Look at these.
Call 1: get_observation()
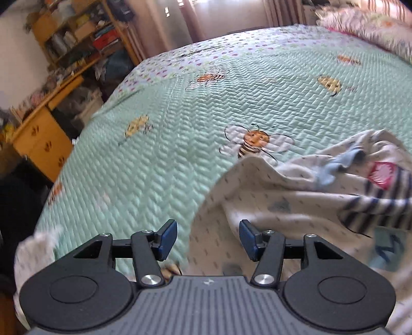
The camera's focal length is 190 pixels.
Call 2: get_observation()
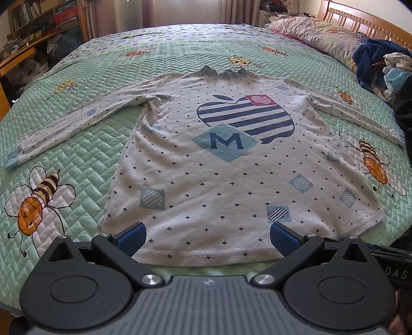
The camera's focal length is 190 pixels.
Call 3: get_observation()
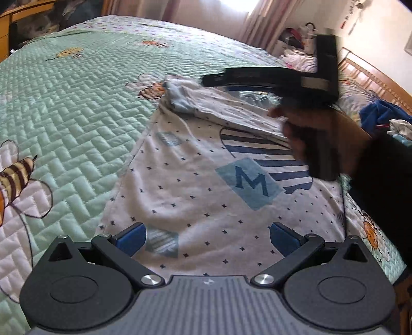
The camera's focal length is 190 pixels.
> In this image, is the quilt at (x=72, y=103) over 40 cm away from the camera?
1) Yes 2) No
2)
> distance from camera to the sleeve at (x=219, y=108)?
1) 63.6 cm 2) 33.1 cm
2)
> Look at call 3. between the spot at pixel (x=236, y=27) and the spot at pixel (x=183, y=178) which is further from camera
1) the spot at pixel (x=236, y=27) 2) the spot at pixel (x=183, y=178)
1)
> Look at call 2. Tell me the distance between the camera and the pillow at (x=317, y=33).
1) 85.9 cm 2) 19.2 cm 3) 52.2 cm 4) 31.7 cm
1)
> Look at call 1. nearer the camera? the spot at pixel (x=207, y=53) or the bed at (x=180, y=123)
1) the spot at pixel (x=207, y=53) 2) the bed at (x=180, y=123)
2)
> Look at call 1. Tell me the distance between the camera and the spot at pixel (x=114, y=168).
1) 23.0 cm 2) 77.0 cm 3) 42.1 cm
3)
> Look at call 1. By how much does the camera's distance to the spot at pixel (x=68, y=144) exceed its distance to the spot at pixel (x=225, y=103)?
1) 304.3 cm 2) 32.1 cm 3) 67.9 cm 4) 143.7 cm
3)
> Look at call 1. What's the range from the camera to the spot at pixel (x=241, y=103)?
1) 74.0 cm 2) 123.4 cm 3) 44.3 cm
3)
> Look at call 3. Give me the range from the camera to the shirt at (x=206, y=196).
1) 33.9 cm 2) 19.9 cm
2)
